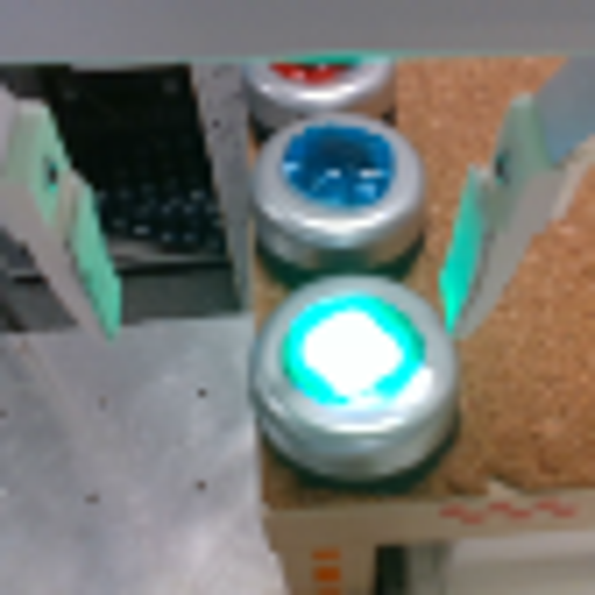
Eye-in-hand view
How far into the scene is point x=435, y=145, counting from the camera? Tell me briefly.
It's roughly 34.4 cm from the lens.
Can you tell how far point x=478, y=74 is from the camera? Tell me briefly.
I'd estimate 37.1 cm.
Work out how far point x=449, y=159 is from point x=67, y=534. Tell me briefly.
That's roughly 54.2 cm.
